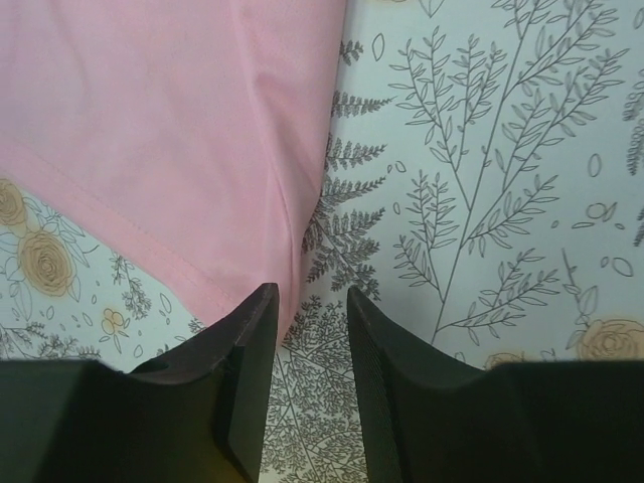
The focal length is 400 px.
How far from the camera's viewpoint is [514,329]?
0.161 m

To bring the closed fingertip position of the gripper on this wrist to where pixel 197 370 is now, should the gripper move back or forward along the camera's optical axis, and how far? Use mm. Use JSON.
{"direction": "back", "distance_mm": 79}

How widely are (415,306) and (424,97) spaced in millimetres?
86

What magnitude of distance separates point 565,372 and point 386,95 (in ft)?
0.455

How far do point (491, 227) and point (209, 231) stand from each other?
0.125 metres

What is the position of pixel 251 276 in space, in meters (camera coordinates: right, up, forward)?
(-0.030, -0.015, 0.188)

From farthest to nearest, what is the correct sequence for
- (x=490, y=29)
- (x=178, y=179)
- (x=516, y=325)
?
(x=178, y=179) > (x=516, y=325) > (x=490, y=29)

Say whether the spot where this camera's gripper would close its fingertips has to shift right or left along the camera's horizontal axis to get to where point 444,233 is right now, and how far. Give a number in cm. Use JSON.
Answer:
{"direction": "right", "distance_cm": 5.4}

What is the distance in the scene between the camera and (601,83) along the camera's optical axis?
13.3 centimetres

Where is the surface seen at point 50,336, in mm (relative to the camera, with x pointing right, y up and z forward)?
(-161, -56, 238)

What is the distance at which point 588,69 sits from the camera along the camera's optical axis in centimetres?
13.3

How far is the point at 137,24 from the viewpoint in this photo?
0.572 feet

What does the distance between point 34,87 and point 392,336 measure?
0.710ft

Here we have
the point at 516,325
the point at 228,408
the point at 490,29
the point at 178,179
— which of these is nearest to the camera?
the point at 228,408

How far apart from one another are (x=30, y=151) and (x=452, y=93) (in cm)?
21.2

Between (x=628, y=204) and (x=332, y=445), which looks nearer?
(x=628, y=204)

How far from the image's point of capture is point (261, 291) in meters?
0.133

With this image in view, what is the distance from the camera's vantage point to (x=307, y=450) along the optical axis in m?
0.206

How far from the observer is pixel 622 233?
142 millimetres

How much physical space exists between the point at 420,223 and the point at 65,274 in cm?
19.6

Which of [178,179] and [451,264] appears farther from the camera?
[178,179]

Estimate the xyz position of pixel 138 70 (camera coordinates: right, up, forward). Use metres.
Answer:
(-0.081, 0.080, 0.179)

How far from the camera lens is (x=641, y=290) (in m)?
0.145

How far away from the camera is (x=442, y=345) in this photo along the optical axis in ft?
0.563

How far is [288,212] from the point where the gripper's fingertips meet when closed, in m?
0.037

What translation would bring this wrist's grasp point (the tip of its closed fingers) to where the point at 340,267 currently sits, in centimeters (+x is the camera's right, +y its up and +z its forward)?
(1.3, 0.8, 2.6)

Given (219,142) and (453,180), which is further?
(219,142)
